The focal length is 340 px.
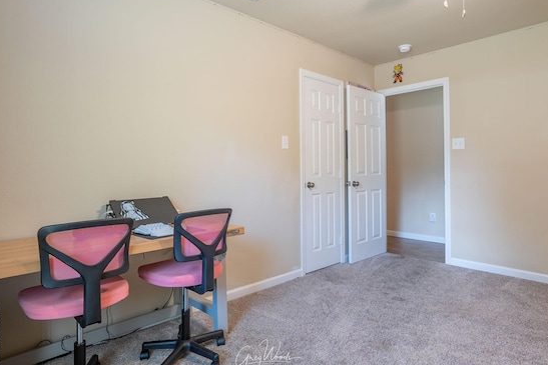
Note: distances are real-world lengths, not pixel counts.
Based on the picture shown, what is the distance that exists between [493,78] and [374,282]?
94.7 inches

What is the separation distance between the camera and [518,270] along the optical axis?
3386mm

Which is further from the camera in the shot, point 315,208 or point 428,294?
point 315,208

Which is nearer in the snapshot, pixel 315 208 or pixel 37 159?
pixel 37 159

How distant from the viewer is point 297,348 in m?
2.06

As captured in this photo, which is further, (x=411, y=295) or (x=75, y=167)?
(x=411, y=295)

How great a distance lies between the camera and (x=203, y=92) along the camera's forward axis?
8.52 feet

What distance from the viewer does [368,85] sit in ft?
14.1

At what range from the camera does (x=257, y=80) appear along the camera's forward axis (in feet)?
9.77

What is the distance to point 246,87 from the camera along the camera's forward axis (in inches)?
114

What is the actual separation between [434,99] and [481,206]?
6.46 feet

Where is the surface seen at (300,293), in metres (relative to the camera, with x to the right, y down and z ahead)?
(0.22, 0.96, 2.96)

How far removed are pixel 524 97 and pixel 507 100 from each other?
0.45 feet

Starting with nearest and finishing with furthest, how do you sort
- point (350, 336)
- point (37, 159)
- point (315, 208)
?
point (37, 159) → point (350, 336) → point (315, 208)

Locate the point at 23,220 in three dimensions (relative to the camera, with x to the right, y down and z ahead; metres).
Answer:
(-1.39, 0.21, 1.85)

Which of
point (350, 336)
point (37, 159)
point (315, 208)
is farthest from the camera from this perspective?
point (315, 208)

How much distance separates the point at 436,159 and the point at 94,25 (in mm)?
4568

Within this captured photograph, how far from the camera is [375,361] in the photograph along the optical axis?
1925mm

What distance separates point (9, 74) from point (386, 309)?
2.91 meters

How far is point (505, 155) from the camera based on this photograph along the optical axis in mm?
3405

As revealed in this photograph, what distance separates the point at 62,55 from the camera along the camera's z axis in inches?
76.5

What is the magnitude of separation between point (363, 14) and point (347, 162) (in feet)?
5.25

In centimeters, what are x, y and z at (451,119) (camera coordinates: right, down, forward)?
(196, -70, 374)
